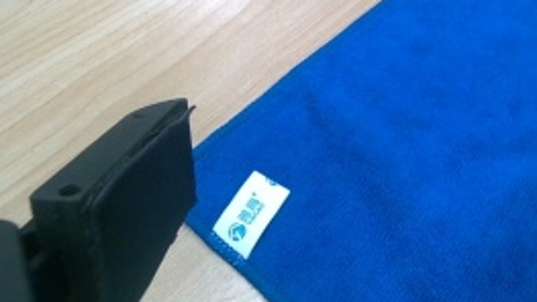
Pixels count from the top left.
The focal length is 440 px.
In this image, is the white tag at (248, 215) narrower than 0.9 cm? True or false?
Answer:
False
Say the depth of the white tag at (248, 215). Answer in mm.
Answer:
Around 200 mm
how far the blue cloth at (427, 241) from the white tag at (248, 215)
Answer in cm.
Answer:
Around 8.1 cm
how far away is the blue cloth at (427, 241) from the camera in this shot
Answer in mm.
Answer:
Around 197 mm
